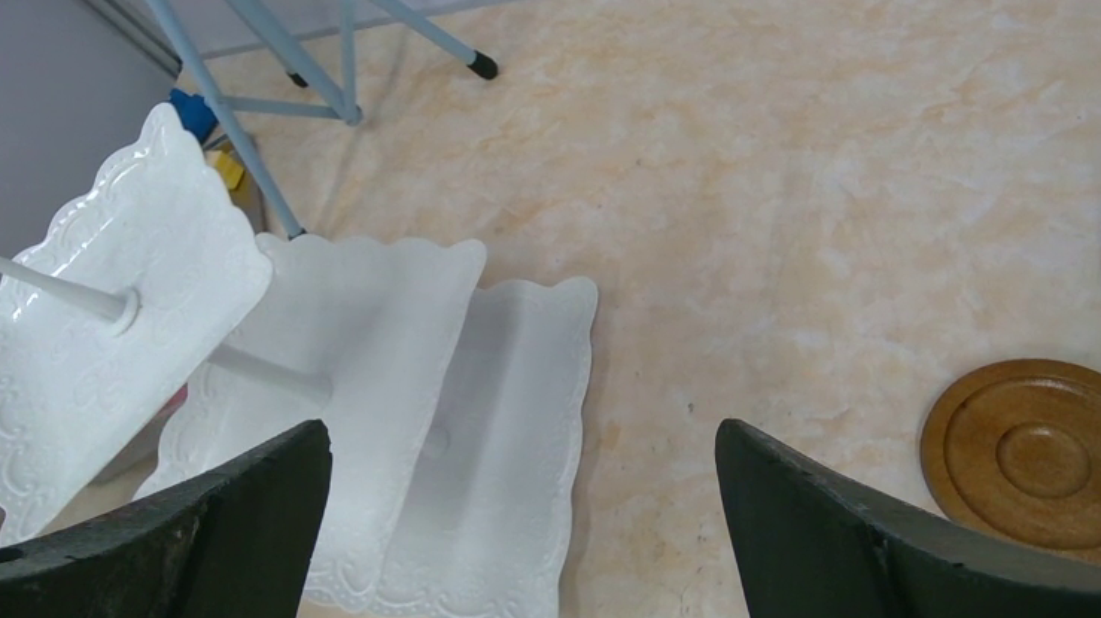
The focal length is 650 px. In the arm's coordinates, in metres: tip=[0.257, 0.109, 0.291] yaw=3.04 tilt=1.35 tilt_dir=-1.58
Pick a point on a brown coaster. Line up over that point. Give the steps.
Brown coaster: at (1046, 443)
Where the gripper would land: (710, 573)
Offset right in the image ≈ 0.183 m
Offset up in the image ≈ 0.056 m
Image right, in the arm's axes = (cos(yaw), sin(yaw)) = (cos(3.04), sin(3.04)) = (-0.995, 0.101)
Image up, in the arm's axes = (-sin(yaw), cos(yaw)) = (-0.101, -0.995)
Move = offset right × image right + offset up × image up = 0.183 × (-0.995, 0.101) + 0.056 × (-0.101, -0.995) = (-0.188, -0.037) m
Target = tip + move = (0.257, 0.109) + (-0.188, -0.037) = (0.069, 0.072) m
Distance to move = √((-0.188)² + (-0.037)²) = 0.192 m
Lined up before the move (within 0.02 m)? 0.192 ≥ 0.02, so no
